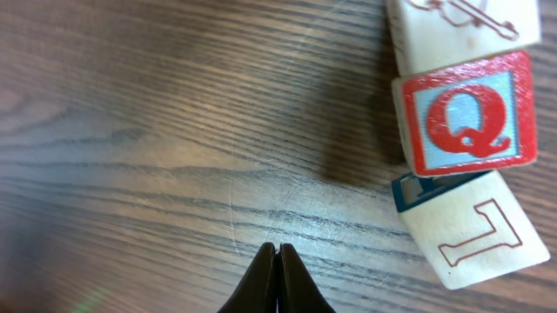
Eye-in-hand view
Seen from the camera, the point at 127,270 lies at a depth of 0.177m.
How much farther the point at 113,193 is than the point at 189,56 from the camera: 0.035m.
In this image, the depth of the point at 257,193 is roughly 0.136m.
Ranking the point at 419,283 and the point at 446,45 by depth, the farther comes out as the point at 419,283.
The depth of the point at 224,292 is 0.158m.
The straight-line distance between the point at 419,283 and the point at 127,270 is 0.167m.
